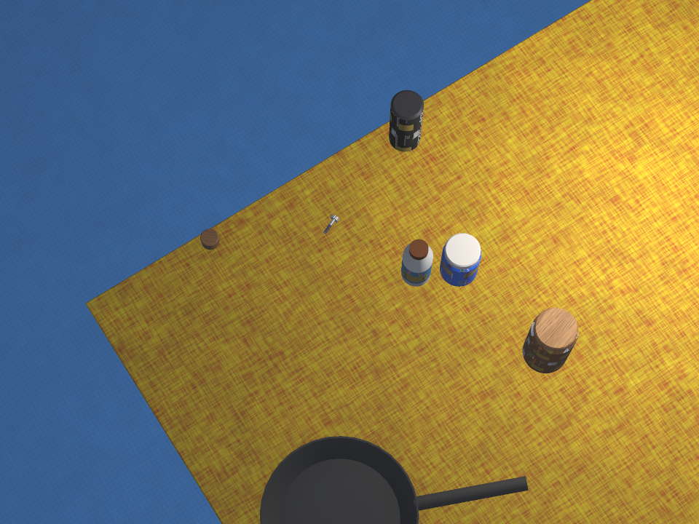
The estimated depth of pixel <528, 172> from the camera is 2.35 m.
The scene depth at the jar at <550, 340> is 2.11 m.
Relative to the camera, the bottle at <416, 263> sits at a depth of 2.19 m.
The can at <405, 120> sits 2.24 m from the camera.
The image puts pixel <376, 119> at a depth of 3.33 m.
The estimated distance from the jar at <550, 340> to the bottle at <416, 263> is 0.24 m.
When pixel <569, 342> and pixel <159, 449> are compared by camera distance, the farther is pixel <159, 449>.
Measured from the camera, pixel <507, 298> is 2.27 m away.
